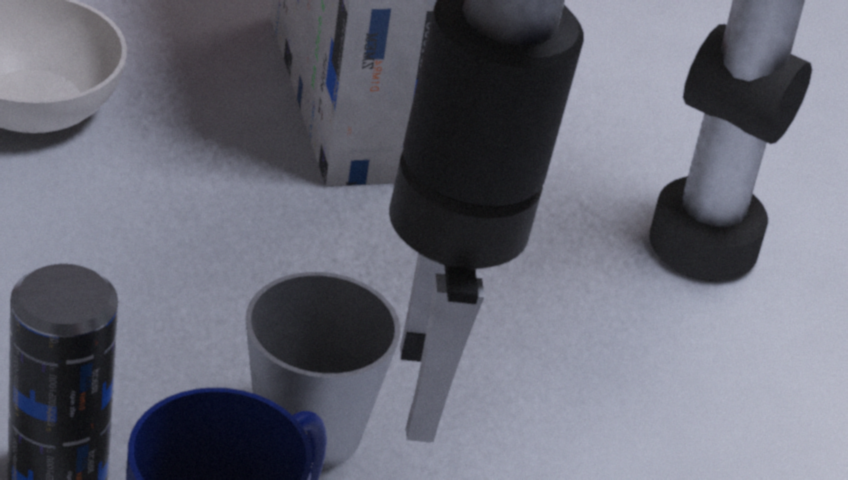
[request] Tell me: pixel x=364, y=38 or the can at x=61, y=374, which is nearer the camera?
A. pixel x=364, y=38
B. the can at x=61, y=374
[reply] B. the can at x=61, y=374
[request] Find the depth of the cup at x=326, y=342.
A. 0.69 m
B. 2.31 m
C. 1.26 m
[reply] C. 1.26 m
[request] Find the distance between pixel x=114, y=307 and the camera.
A. 1.13 m
B. 0.78 m
[reply] A. 1.13 m
[request] If I'm looking through this camera, how far away is pixel x=691, y=237?
A. 0.32 m
B. 2.89 m
C. 0.67 m
D. 1.39 m
[reply] D. 1.39 m
[request] Say which is nearer to the lens: pixel x=181, y=291 or pixel x=540, y=166.
A. pixel x=540, y=166
B. pixel x=181, y=291
[reply] A. pixel x=540, y=166
[request] Work out how far pixel x=398, y=86 is from the camera's viewpoint.
A. 1.99 m
B. 1.39 m
[reply] B. 1.39 m
